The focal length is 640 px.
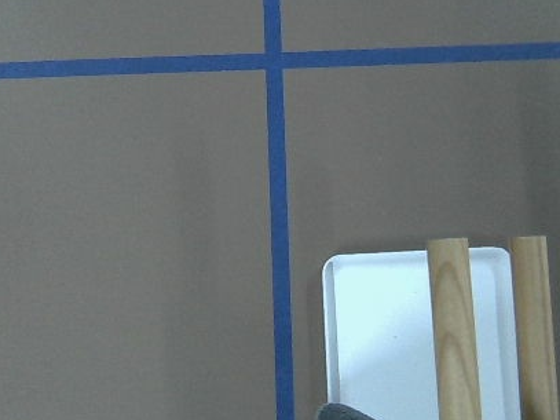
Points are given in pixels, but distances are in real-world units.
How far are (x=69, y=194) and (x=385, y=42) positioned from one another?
202 mm

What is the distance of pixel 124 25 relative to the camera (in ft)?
1.225

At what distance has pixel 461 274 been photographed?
0.228 meters

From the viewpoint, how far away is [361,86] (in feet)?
1.218

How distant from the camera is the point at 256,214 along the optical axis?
1.188ft

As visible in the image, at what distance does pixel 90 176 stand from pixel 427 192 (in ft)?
0.629

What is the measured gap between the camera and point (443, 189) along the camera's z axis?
365 millimetres

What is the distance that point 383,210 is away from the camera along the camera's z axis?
1.192 ft

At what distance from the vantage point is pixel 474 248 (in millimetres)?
362

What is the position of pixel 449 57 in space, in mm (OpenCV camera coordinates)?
(99, -89, 374)

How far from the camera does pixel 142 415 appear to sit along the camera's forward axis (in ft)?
1.145

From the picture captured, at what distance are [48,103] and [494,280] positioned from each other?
0.273m

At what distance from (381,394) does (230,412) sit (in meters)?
0.083

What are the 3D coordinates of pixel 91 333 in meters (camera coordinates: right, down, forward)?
(-0.104, 0.069, 0.354)

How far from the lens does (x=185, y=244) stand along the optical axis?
360mm

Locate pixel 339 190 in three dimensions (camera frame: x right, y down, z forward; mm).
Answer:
(34, -11, 364)

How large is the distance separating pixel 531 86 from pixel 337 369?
0.197 metres
